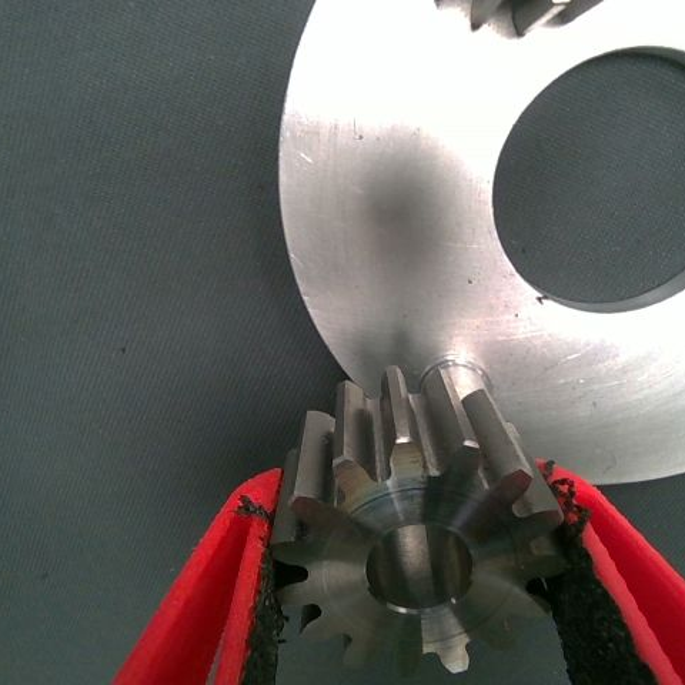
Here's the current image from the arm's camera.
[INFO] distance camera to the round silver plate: 5 inches
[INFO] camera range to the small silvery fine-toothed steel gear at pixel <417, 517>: 3 inches
